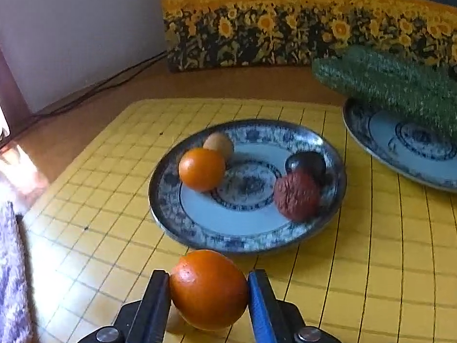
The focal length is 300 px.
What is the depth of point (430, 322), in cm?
12.6
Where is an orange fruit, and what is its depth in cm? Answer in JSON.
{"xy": [208, 290], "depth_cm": 10.6}
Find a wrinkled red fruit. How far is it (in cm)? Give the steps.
Location: (297, 194)
Opposite edges: (286, 175), (308, 219)
Apparent size = sqrt((308 - 286)**2 + (219 - 175)**2) = 49 px
Real size ~ 3.1 cm
Distance from the camera = focal length * real size / apparent size = 300 * 3.1 / 49 = 19.0 cm
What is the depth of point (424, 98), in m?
0.195
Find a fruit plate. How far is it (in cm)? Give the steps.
Location: (238, 218)
Opposite edges: (149, 186), (346, 186)
Apparent size = 346 - 149 = 197 px
Real size ~ 14.6 cm
Distance from the camera = focal length * real size / apparent size = 300 * 14.6 / 197 = 22.2 cm
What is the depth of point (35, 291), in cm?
19.4
